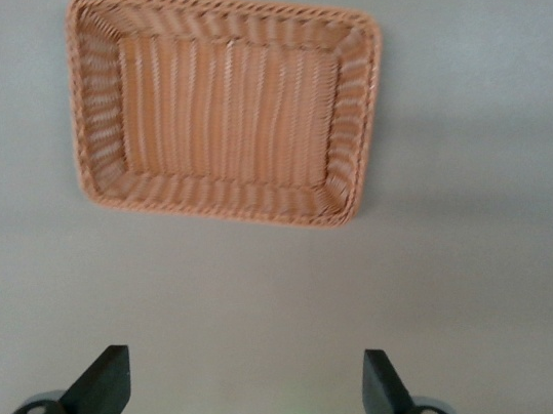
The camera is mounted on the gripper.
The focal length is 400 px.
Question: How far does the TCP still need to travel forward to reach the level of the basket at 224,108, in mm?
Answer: ~358 millimetres

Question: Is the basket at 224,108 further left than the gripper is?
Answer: yep

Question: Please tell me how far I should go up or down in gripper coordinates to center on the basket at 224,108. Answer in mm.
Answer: up by 175 millimetres

